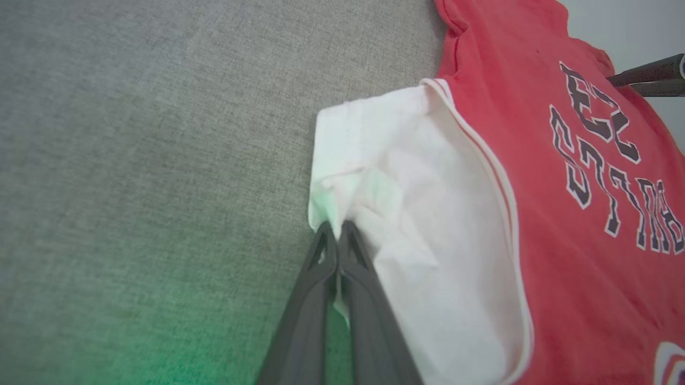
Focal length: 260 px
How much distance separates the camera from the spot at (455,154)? 11 cm
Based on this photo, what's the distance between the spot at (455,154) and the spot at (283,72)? 8 cm
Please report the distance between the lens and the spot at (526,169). 13 cm
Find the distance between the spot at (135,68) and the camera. 9 cm
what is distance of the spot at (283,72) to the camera 11 cm
